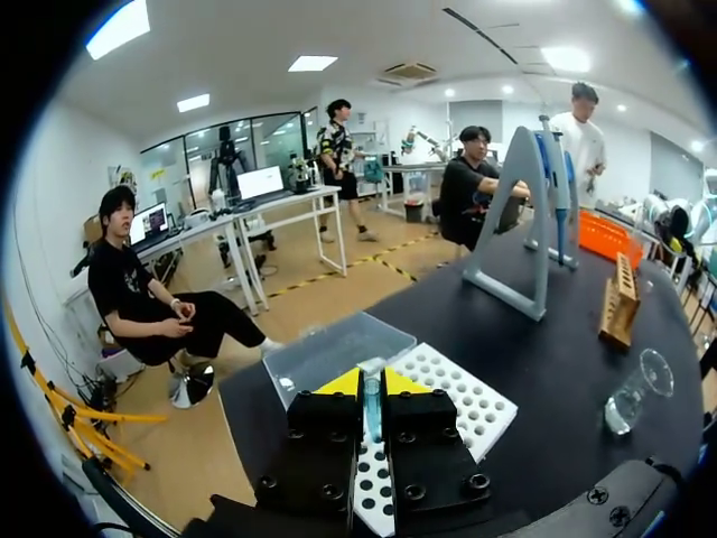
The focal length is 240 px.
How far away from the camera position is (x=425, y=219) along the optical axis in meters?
3.18

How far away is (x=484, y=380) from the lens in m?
0.23

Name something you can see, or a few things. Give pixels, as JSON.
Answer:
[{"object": "tip box", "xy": [454, 393]}]

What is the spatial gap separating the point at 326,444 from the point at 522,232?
770mm

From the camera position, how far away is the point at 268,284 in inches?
79.46

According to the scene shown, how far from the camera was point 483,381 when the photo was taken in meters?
0.23

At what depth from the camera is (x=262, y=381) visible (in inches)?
9.66

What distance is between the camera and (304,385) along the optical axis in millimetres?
218

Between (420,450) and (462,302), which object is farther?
(462,302)

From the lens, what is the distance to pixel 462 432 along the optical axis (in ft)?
0.42

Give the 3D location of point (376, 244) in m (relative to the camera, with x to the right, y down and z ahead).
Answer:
(0.079, -0.388, 2.586)

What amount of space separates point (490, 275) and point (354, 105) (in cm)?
498.0

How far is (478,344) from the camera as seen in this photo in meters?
0.28

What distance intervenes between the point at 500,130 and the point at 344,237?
473.8 cm

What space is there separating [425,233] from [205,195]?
4730 mm

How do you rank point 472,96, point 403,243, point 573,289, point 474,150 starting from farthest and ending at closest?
1. point 472,96
2. point 403,243
3. point 474,150
4. point 573,289

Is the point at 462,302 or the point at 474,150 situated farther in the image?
the point at 474,150

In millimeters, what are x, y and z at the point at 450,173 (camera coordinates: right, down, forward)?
(543, -718, 1413)
